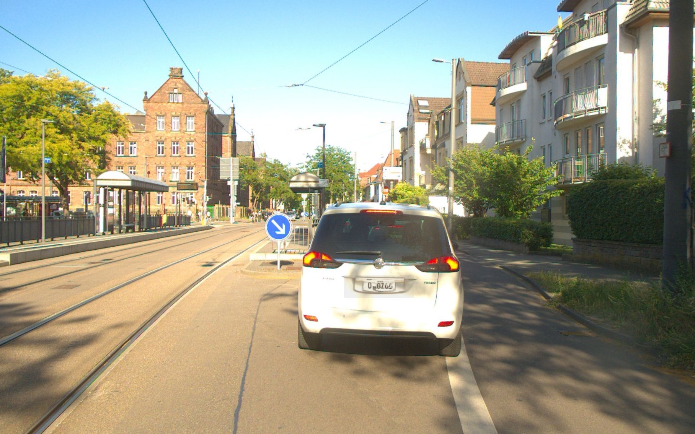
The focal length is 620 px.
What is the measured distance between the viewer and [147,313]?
9393mm

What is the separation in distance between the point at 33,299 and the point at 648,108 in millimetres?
22093

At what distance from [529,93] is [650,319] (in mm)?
28904

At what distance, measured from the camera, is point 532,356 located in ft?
22.8

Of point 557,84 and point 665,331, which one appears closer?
point 665,331

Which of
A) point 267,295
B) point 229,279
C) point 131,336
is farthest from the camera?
point 229,279

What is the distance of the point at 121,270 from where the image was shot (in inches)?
645

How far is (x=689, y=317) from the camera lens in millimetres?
7377

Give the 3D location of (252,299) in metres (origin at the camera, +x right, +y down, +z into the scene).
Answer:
(-1.69, 1.39, 11.02)

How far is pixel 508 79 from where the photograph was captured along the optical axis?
121ft

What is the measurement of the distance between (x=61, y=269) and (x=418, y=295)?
13.5 m

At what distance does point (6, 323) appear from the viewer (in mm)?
8535

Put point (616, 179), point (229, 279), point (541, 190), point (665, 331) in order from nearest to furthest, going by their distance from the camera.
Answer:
point (665, 331)
point (229, 279)
point (616, 179)
point (541, 190)

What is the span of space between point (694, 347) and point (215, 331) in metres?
5.53

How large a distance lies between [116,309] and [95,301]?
1.18m

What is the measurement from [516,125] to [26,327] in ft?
108

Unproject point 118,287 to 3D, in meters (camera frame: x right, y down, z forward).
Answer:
(-4.68, 1.37, 12.67)

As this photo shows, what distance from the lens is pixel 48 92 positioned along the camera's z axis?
51046mm

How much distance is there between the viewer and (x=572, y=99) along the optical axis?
27401 mm

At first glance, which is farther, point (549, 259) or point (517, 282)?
point (549, 259)

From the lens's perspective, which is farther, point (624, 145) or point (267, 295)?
point (624, 145)

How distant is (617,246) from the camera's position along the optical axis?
16606 mm

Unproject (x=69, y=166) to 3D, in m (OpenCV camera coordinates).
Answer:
(-23.63, -4.07, 52.72)
